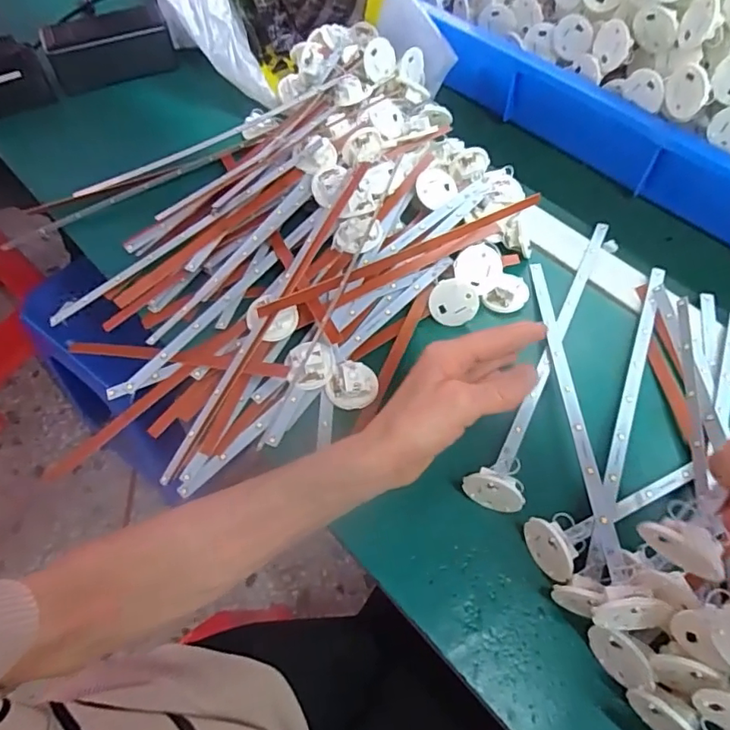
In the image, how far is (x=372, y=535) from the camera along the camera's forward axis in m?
0.354

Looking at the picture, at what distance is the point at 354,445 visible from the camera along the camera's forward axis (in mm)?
315

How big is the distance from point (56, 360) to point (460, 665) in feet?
2.621

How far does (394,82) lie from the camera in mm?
539

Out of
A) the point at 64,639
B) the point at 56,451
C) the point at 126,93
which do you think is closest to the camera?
the point at 64,639

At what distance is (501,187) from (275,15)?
33.4 centimetres

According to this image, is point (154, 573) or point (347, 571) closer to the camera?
point (154, 573)

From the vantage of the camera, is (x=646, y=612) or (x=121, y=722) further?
(x=121, y=722)

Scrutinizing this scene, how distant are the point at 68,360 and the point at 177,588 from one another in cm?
63.2

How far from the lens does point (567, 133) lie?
1.745ft

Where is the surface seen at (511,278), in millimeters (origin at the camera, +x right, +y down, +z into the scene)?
(121, -72, 439)

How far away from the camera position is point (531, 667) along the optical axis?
311 millimetres

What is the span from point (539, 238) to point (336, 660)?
425 millimetres

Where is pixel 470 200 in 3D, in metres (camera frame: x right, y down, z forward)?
(0.093, -0.145, 0.471)

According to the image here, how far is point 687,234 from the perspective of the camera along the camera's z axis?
1.626ft

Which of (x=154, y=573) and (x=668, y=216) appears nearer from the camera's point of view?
(x=154, y=573)

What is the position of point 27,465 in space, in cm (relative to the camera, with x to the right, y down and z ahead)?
(-75.0, 22.4, 118.6)

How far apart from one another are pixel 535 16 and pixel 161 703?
27.49 inches

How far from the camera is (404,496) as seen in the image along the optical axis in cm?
36.4

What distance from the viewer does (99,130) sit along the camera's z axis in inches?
23.65

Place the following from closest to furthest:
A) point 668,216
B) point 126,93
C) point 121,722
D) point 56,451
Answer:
point 121,722
point 668,216
point 126,93
point 56,451

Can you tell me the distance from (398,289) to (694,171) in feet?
0.903

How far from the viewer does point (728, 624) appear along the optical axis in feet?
0.770
